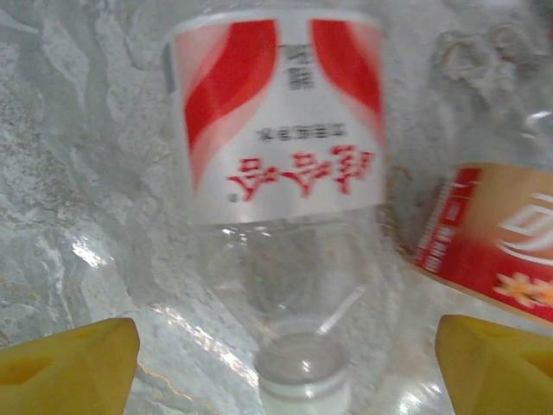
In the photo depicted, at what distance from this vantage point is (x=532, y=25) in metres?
0.157

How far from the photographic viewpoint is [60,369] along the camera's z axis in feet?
0.210

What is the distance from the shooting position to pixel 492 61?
0.155 m

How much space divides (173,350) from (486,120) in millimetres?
175

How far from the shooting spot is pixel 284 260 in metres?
0.147

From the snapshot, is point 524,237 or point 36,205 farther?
point 36,205

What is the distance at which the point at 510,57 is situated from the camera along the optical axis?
0.157 meters

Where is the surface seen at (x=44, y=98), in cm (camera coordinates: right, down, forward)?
(-8.8, -4.1, 12.5)

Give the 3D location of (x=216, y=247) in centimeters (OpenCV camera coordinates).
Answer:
(-2.7, 1.7, 14.2)

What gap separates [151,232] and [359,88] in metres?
0.098

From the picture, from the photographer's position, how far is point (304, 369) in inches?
5.96

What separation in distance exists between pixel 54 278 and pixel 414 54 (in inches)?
6.95

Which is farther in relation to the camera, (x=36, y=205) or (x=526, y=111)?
(x=526, y=111)

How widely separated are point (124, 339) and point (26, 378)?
0.81 inches

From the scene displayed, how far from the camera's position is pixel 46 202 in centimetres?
12.9

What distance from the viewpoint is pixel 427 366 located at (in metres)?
0.165

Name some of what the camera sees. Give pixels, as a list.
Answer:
- red-and-white-labelled bottle (276,121)

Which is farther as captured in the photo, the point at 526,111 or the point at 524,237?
the point at 526,111
